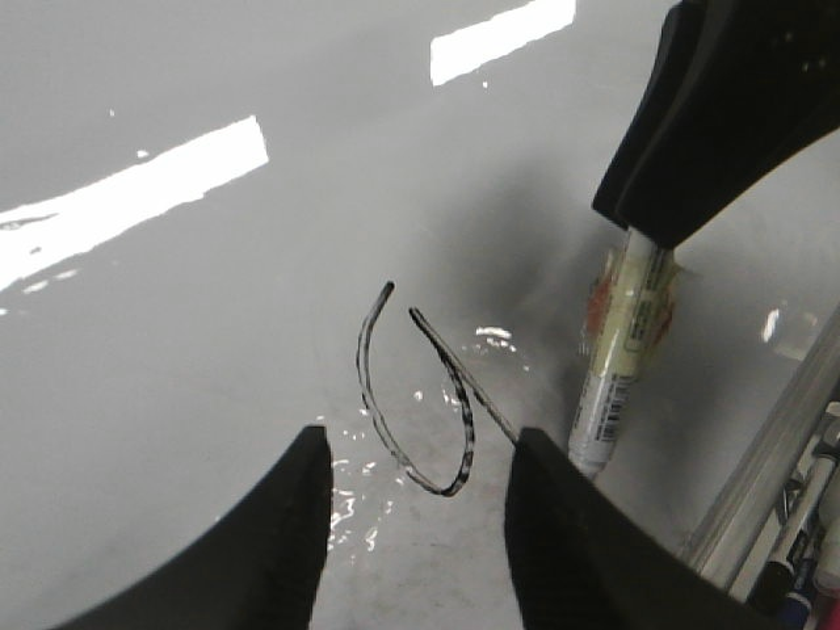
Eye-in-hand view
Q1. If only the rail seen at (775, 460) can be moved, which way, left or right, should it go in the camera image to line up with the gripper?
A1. left

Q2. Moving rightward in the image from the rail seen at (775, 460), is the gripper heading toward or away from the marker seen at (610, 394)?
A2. away from

